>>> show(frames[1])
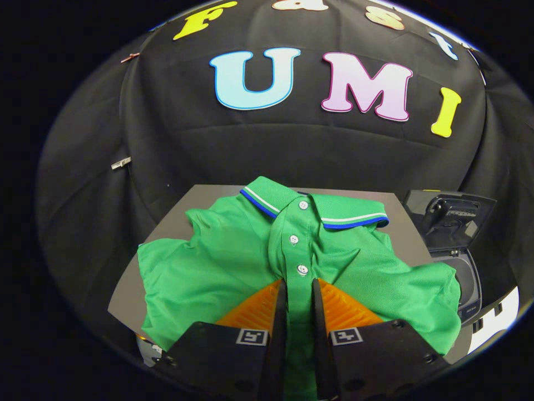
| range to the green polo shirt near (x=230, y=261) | 167 mm |
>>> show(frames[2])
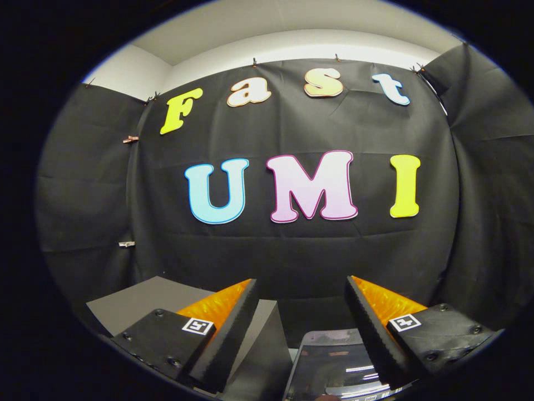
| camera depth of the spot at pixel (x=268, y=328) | 263 mm |
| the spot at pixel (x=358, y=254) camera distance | 668 mm |
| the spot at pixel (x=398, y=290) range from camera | 605 mm |
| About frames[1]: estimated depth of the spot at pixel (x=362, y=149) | 636 mm |
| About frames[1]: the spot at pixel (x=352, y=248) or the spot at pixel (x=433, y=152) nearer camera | the spot at pixel (x=352, y=248) |
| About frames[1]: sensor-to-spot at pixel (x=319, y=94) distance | 526 mm |
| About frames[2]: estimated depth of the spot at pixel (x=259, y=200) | 768 mm |
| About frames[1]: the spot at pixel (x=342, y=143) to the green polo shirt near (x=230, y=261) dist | 664 mm |
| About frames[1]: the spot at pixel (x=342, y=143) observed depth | 638 mm |
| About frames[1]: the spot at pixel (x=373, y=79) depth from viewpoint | 430 mm |
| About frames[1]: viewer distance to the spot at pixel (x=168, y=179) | 841 mm |
